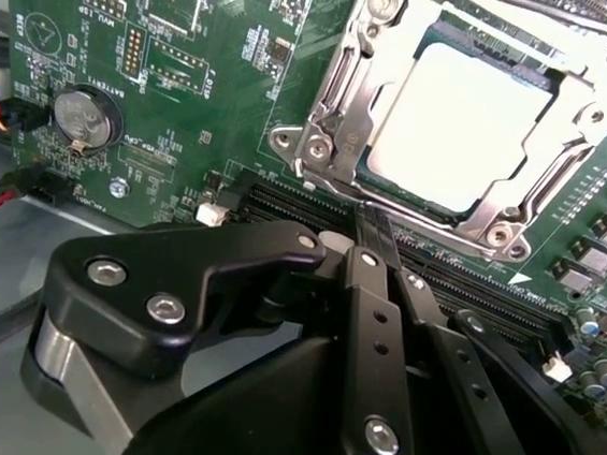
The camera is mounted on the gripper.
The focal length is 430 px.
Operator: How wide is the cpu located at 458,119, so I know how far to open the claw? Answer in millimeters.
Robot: Maybe 43 millimeters.
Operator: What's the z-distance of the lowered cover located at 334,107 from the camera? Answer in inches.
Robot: The depth is 5 inches.
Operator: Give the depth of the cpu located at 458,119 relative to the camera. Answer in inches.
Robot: The cpu located at 458,119 sits about 5 inches away.
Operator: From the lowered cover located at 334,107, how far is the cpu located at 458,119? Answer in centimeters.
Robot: My estimate is 4 centimeters.
